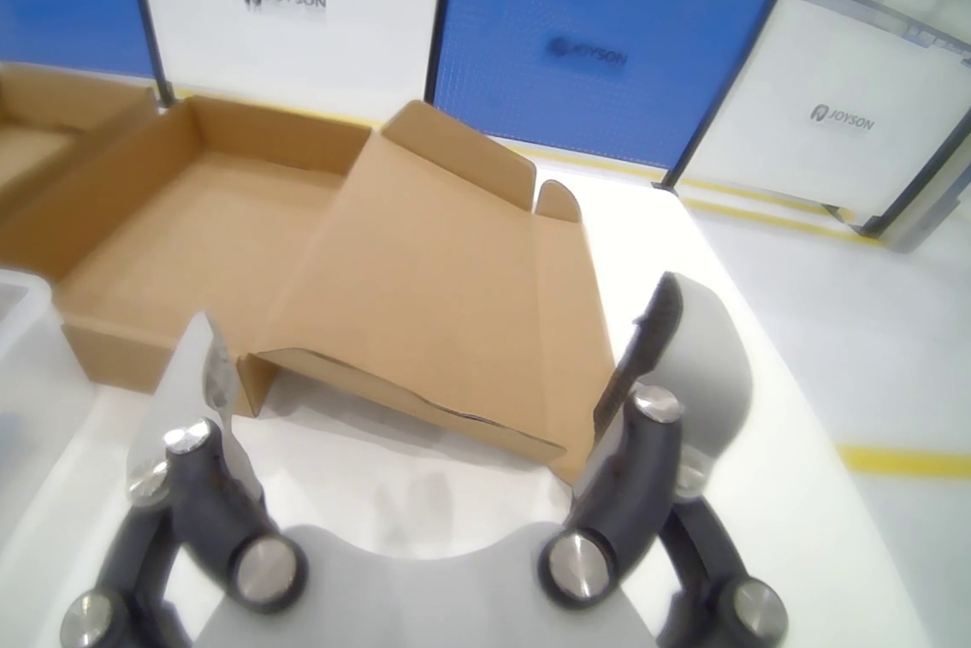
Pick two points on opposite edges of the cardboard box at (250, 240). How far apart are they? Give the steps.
Real span ≈ 48.9 cm
Edges: (41, 196), (602, 314)
Apparent span = sqrt((602 - 41)^2 + (314 - 196)^2) = 573 px
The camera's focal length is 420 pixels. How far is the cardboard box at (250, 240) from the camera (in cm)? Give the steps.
Depth = focal length * real span / apparent span = 420 * 48.9 / 573 = 35.8 cm
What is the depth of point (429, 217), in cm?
39.1
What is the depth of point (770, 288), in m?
2.045
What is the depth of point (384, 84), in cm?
223.6
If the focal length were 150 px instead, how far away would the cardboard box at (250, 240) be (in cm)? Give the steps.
Depth = focal length * real span / apparent span = 150 * 48.9 / 573 = 12.8 cm
